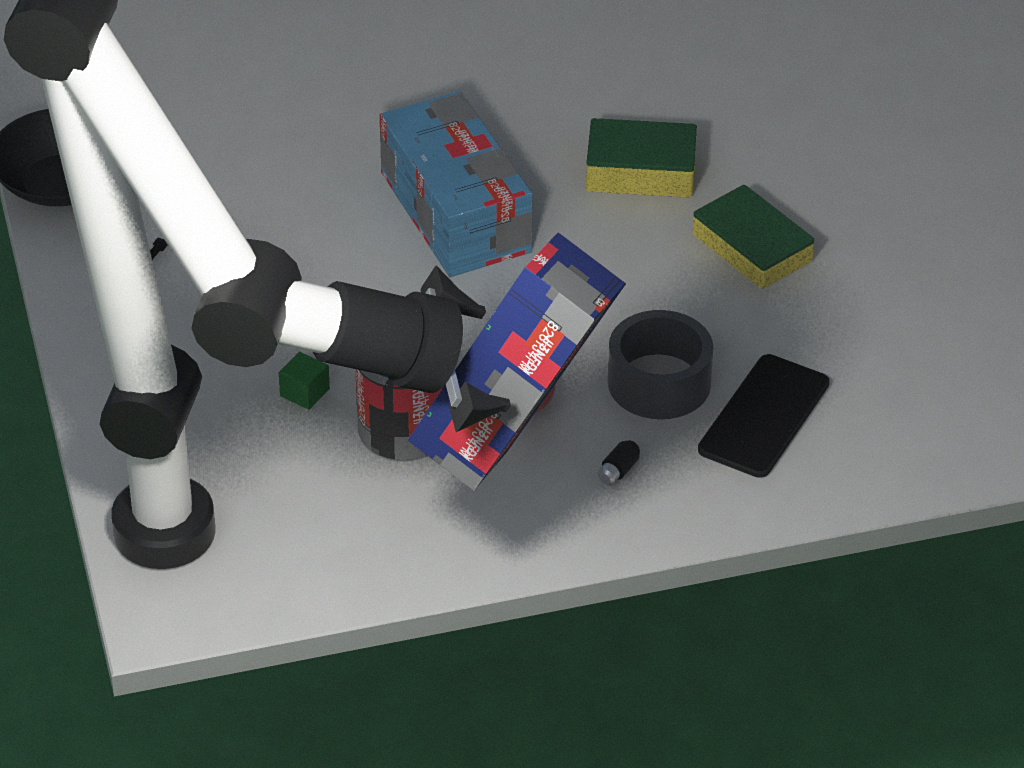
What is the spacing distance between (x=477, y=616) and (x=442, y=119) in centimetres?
57.4

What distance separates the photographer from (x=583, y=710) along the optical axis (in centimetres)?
367.2

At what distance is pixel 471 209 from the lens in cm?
314.6

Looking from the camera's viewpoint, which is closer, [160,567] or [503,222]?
[160,567]

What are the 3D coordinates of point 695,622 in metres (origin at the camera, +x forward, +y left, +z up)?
(3.765, -0.209, -0.271)

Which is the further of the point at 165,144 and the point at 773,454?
the point at 773,454

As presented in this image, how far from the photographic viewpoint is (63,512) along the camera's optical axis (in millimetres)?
3884

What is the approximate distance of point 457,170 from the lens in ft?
10.452

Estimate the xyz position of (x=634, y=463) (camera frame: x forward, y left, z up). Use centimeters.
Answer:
(300.1, -11.1, -7.2)

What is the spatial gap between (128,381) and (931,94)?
101.2 cm

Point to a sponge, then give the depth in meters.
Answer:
[641, 157], 3.259 meters

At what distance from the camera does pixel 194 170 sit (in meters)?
2.569

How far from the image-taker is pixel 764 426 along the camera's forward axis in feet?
9.968

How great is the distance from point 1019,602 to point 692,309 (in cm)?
81.4

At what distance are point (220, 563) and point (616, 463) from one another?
0.367 metres

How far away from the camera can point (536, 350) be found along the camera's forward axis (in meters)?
2.658

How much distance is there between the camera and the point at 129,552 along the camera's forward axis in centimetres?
291.4

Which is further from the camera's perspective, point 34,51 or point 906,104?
point 906,104

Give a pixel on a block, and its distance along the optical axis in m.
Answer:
[304, 380], 3.043 m
